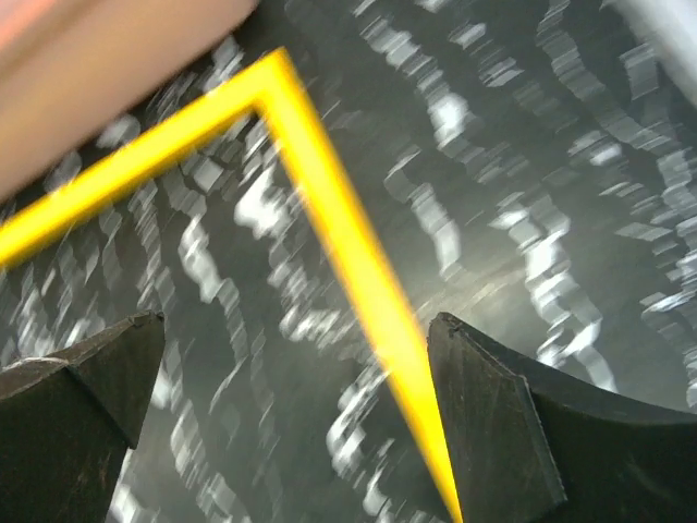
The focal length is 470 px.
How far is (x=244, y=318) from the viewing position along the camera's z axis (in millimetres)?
289

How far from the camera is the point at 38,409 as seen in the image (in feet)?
0.25

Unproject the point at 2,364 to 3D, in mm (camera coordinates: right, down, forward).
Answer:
(-254, 76, 326)

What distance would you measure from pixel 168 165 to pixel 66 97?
2.93 inches

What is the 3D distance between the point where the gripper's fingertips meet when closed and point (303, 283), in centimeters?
13.6

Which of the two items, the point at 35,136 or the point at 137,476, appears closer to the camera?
the point at 137,476

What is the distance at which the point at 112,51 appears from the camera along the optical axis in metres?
0.28

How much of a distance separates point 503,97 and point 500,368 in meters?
0.22

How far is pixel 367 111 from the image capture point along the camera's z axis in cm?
29.4

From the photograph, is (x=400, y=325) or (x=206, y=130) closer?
(x=400, y=325)

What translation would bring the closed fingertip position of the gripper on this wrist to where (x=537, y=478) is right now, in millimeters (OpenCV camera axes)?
(49, 17, -69)

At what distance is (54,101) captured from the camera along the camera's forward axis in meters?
0.29

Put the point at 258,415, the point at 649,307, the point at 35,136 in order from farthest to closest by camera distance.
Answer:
the point at 35,136, the point at 258,415, the point at 649,307

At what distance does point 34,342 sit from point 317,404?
21.6 centimetres

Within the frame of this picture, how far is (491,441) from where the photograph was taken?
0.10 m

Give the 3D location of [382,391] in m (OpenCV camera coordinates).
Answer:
(0.019, 0.072, 0.262)

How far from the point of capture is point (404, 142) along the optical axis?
285mm

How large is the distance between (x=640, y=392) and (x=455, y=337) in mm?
164

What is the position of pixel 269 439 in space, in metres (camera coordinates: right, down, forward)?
(-0.046, 0.104, 0.271)

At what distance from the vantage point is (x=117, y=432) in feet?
0.36

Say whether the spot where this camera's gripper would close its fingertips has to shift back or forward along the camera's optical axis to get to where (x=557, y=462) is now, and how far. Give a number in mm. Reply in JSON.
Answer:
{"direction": "back", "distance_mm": 75}

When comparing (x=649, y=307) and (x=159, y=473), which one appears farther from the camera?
(x=159, y=473)

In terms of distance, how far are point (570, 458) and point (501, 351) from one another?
40 millimetres

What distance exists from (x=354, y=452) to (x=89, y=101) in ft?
0.92

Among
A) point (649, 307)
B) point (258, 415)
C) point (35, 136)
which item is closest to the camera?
point (649, 307)

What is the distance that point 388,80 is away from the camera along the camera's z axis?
29.4cm

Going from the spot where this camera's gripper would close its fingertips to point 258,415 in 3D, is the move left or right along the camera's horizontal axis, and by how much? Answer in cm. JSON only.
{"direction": "left", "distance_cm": 3.5}
